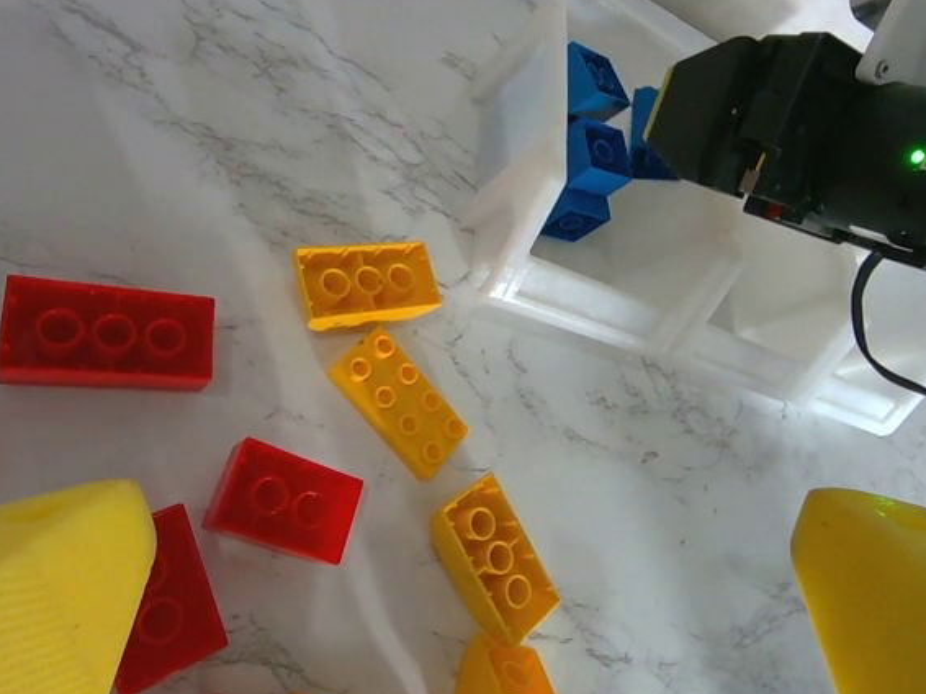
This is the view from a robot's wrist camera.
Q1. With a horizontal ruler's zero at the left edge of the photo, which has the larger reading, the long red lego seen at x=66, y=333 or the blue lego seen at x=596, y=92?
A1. the blue lego

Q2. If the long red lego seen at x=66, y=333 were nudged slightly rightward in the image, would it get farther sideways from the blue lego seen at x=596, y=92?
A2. no

